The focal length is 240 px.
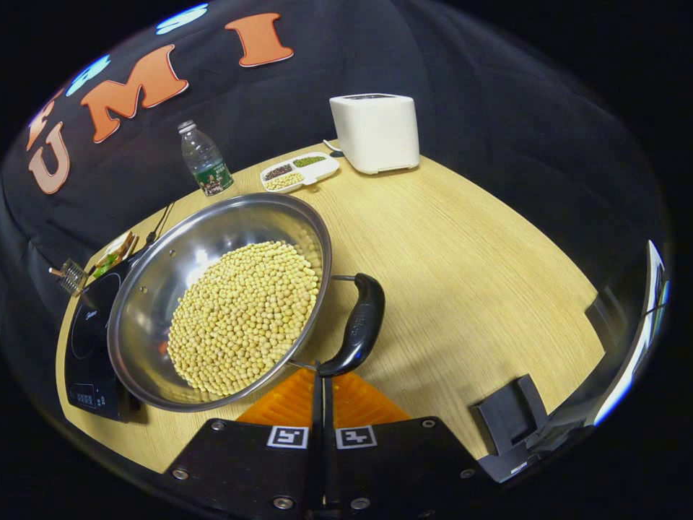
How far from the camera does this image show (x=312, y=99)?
1.735 feet

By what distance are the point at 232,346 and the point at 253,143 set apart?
64.6cm

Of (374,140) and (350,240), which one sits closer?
(350,240)

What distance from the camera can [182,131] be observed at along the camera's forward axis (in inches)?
9.64

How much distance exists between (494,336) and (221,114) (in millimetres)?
784

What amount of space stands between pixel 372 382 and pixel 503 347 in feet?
0.378

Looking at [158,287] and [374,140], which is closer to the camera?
[158,287]

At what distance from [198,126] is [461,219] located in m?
0.705

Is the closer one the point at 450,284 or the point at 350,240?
the point at 450,284

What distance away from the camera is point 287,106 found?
0.523 m

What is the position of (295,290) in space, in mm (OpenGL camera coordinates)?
(-48, -33, -215)

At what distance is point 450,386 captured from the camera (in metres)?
0.137

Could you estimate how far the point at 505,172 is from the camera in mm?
585

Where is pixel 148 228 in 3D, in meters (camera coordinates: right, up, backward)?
(-0.533, 0.104, -0.451)

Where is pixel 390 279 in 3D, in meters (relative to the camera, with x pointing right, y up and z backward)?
(0.043, -0.021, -0.223)

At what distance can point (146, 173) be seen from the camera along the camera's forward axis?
45.3 centimetres

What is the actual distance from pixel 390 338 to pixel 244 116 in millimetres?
709

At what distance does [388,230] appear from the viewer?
0.275 m

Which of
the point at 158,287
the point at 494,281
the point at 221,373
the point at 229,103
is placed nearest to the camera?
the point at 221,373

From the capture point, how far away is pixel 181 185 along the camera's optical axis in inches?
21.63

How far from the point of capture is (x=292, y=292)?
21.5 cm

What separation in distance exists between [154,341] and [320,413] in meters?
0.234

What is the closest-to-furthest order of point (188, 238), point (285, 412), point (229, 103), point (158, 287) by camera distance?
point (285, 412), point (158, 287), point (188, 238), point (229, 103)
